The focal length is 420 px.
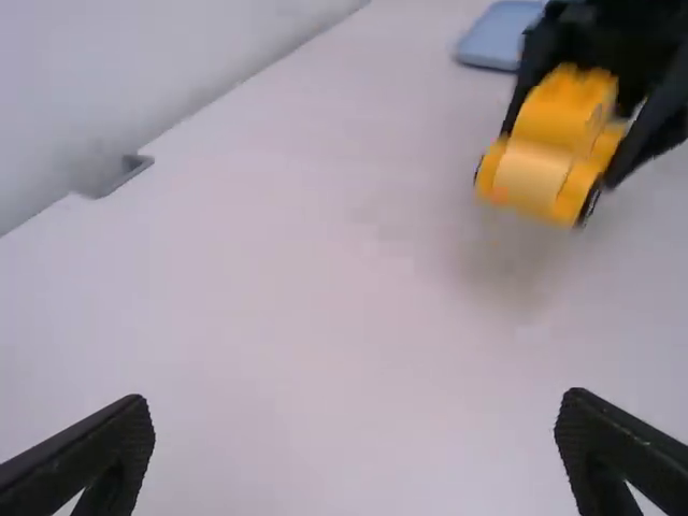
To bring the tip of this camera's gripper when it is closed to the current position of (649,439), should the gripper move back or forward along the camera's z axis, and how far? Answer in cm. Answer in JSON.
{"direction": "back", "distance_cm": 2.6}

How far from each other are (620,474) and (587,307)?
20.8cm

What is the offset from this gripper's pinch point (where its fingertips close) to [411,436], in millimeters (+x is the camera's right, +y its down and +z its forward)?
(28, 51, 110)

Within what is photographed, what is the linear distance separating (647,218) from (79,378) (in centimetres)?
39.6

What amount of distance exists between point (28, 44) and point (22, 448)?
0.287m

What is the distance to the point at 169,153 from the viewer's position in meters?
0.393

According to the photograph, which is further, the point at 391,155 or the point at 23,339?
the point at 391,155

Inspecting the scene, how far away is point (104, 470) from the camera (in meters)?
0.077

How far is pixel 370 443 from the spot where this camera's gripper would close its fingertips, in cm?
12.1

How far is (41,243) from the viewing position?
307 mm

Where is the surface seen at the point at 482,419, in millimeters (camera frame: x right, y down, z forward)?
(65, 79, 210)

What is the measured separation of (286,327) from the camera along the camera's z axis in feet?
0.823

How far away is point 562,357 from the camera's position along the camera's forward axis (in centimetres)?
23.4

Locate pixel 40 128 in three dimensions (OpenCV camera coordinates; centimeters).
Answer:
(-25.2, -10.7, 33.4)

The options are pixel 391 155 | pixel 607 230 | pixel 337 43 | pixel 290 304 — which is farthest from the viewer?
pixel 337 43

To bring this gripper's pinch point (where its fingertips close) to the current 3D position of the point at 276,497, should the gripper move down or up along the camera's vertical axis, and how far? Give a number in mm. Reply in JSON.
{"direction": "down", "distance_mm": 71}

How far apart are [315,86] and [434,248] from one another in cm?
29.2

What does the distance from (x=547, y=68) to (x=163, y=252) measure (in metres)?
0.279

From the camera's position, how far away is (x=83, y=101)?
358mm

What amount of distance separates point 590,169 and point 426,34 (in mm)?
489

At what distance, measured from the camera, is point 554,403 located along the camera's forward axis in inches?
8.47

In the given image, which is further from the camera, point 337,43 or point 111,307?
point 337,43

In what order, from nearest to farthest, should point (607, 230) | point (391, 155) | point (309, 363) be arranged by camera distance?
point (309, 363), point (607, 230), point (391, 155)

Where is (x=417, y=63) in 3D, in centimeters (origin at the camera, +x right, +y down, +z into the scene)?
(8.1, -25.1, 52.9)

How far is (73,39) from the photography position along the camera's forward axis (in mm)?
338

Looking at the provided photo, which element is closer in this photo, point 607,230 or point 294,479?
point 294,479

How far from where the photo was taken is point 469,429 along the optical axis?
207 millimetres
